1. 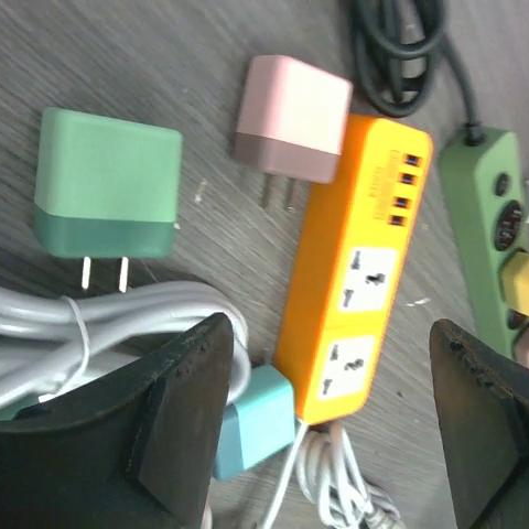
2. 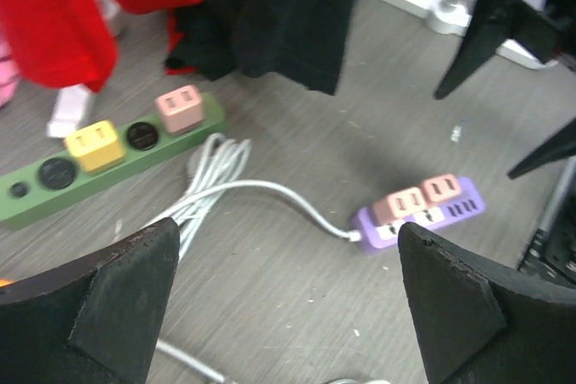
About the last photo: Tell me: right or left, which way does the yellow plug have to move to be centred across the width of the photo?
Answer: right
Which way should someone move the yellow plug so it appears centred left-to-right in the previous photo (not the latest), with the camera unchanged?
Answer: left
